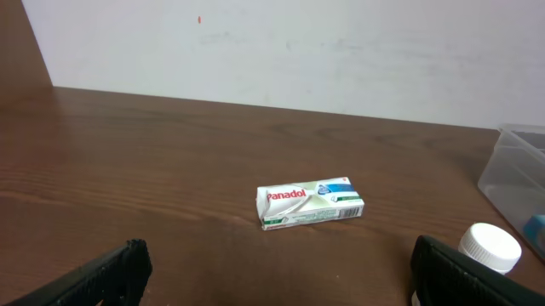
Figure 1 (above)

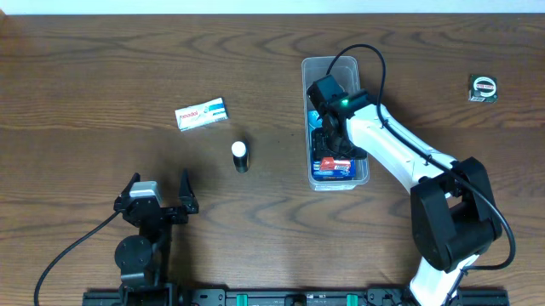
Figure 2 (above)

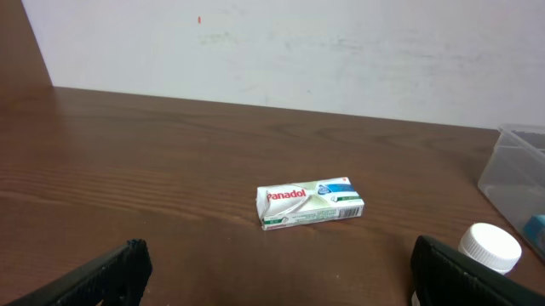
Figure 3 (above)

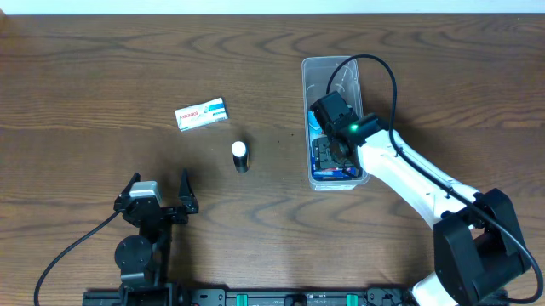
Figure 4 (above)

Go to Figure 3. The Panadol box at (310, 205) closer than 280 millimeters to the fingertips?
yes
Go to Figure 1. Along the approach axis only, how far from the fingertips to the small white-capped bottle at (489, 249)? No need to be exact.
58 millimeters
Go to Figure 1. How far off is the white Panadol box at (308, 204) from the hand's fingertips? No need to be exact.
227 millimeters
